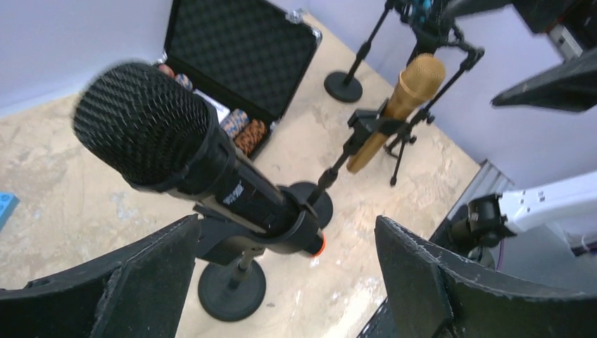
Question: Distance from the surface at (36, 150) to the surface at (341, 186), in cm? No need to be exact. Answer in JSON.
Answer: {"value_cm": 57}

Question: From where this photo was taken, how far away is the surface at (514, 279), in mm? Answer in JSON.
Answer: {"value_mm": 74}

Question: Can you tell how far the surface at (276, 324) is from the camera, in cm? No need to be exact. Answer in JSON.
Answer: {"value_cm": 49}

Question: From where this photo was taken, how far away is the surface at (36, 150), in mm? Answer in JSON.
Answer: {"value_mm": 521}

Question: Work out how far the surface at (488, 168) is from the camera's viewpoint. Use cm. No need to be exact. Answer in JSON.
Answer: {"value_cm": 83}

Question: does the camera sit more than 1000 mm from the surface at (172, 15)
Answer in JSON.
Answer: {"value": false}

